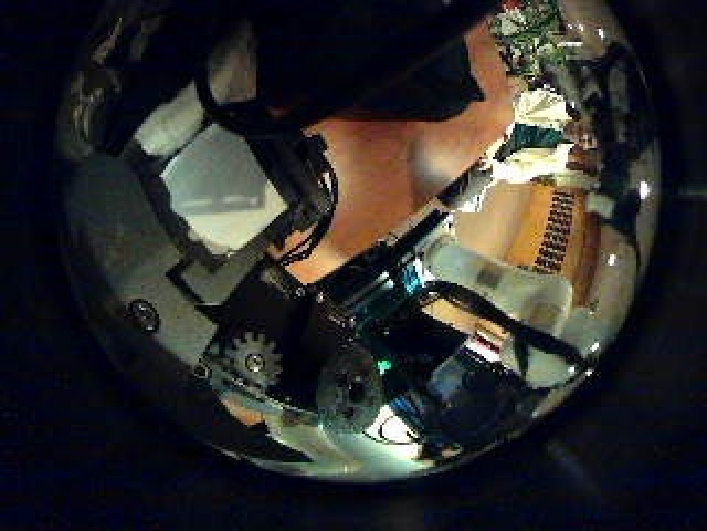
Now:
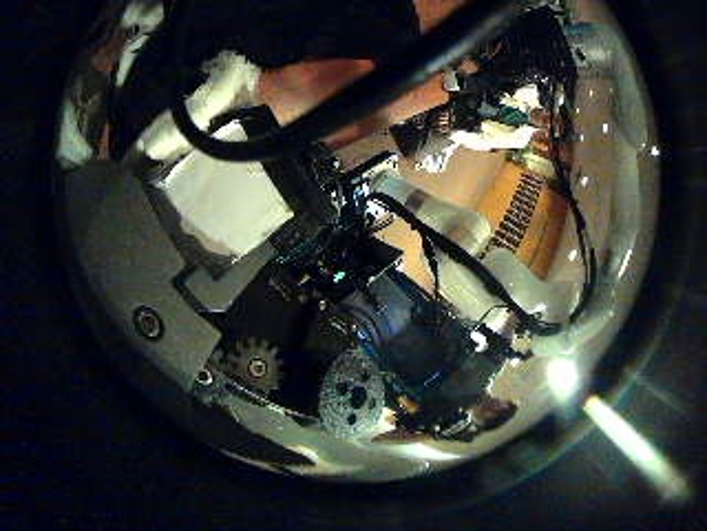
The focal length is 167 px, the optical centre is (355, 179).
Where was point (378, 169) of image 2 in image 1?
[433, 236]
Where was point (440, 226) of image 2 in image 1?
[522, 308]
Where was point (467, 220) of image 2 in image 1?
[552, 293]
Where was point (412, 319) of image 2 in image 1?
[462, 384]
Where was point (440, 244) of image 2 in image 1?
[527, 335]
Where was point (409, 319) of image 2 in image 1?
[459, 385]
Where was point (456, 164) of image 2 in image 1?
[489, 198]
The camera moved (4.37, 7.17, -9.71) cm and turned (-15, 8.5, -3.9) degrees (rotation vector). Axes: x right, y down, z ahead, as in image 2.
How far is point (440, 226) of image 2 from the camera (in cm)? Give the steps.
Match in image 1: (522, 308)
Lens distortion: too large to triangulate
Estimated depth ≈ 31.0 cm
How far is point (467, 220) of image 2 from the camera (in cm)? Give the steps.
Match in image 1: (552, 293)
Lens distortion: too large to triangulate
Estimated depth ≈ 28.3 cm
